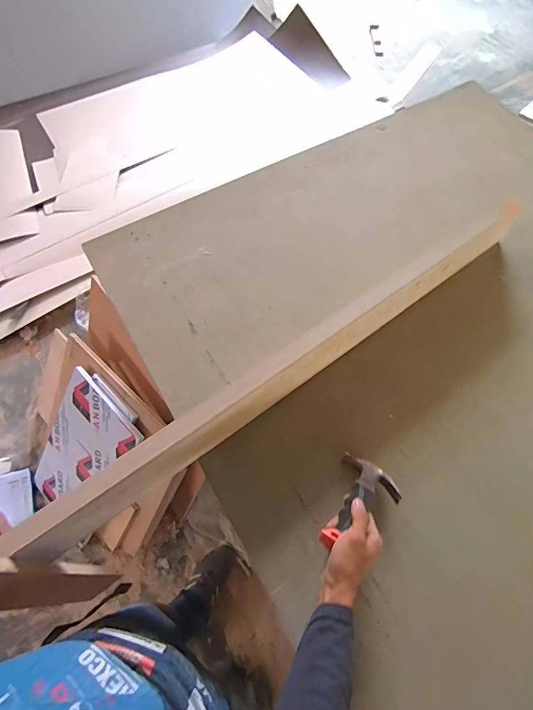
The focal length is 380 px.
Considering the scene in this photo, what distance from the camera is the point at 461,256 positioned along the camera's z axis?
752 millimetres

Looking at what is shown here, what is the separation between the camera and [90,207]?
5.966 feet

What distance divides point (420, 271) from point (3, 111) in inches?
94.13

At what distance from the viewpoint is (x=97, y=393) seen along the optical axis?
1.114 m

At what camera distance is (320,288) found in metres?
0.790

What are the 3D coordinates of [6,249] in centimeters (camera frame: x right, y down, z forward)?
(-112.8, -45.8, 166.3)

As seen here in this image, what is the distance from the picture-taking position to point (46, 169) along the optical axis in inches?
72.65

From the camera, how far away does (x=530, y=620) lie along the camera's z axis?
49.5 centimetres

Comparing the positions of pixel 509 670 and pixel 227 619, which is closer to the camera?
pixel 509 670

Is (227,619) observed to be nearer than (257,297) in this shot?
No

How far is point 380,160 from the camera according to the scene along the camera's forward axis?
933 millimetres

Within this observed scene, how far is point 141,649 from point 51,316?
1.459 m

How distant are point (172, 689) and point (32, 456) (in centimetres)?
119.7

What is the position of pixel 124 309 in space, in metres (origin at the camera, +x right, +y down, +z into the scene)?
(-0.284, -0.092, 0.764)

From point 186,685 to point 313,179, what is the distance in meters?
0.971

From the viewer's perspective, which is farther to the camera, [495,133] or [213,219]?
[495,133]

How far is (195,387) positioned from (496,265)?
0.717 m

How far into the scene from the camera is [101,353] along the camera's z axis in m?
1.260

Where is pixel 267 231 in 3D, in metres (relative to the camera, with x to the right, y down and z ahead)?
(0.003, -0.282, 0.868)

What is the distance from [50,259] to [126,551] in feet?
4.234

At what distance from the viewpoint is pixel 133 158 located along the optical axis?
1.918 metres

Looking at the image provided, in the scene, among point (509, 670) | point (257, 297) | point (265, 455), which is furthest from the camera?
point (257, 297)

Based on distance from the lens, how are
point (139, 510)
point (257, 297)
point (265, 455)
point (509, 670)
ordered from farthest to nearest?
point (139, 510) > point (257, 297) > point (265, 455) > point (509, 670)
